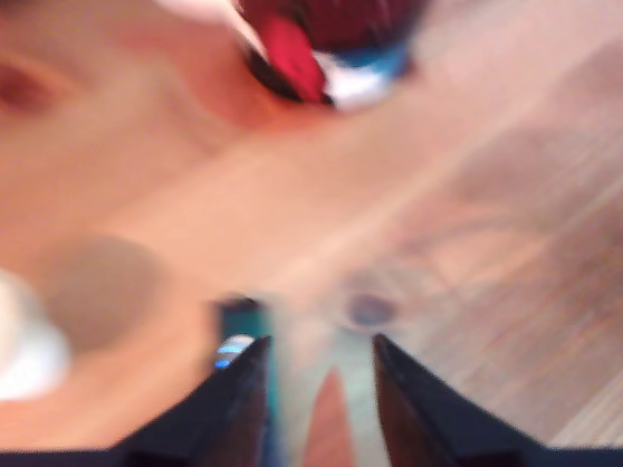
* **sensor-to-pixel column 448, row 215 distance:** 19.1 cm
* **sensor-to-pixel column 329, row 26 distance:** 16.0 cm
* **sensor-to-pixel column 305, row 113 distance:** 20.2 cm
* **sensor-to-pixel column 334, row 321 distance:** 17.2 cm
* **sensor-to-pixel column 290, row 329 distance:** 17.0 cm
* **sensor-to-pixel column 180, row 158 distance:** 19.0 cm
